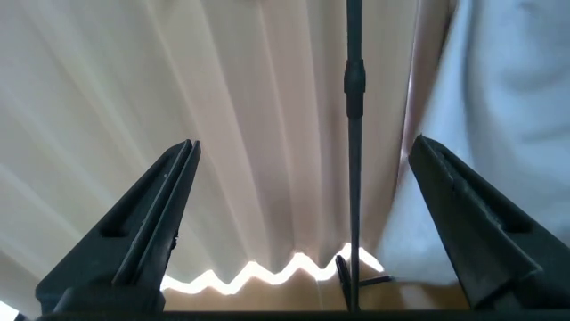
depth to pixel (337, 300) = 0.937 metres.
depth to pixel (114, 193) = 0.705 metres.
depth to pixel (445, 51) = 0.456 metres.
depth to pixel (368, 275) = 0.988 metres.
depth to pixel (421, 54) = 0.483 metres.
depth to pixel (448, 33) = 0.435 metres.
